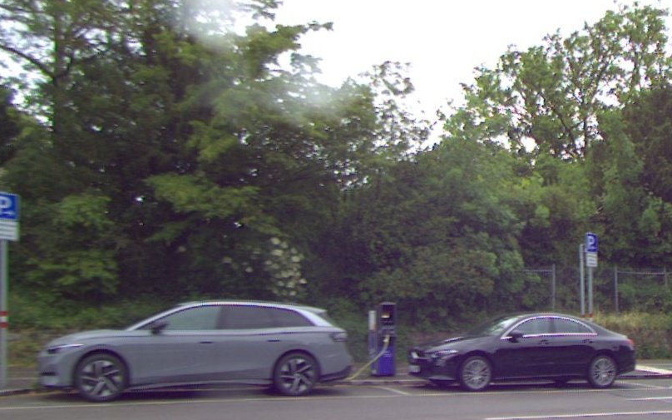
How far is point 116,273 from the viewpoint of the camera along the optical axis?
21.9 m

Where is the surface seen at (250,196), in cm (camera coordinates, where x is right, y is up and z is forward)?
(-203, 28, 2115)

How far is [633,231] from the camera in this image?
89.6ft

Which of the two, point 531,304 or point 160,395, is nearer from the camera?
point 160,395

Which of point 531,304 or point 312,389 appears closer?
point 312,389

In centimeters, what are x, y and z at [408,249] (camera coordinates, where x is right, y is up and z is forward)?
(209, -105, 2315)

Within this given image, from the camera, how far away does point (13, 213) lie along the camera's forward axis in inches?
587

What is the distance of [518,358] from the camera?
14.7 metres

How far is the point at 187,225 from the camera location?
2024 cm

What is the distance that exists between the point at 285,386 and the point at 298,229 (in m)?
9.04

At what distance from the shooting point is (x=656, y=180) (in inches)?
1055

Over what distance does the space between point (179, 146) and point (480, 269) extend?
8317 mm

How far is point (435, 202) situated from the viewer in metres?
23.1

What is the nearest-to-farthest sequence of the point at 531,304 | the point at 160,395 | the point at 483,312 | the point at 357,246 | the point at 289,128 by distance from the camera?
the point at 160,395 → the point at 289,128 → the point at 483,312 → the point at 357,246 → the point at 531,304

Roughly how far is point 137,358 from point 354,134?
10647 millimetres

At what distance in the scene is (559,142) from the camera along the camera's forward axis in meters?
37.8

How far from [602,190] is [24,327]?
1681 cm

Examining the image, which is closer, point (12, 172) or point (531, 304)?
point (12, 172)

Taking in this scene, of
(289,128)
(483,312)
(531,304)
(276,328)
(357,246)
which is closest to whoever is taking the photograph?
(276,328)

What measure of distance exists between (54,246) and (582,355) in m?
12.4

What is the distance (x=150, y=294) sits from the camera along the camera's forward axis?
2159cm

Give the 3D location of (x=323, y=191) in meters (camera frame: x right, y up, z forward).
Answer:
(-0.31, 0.48, 23.85)

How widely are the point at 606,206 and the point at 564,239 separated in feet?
7.54
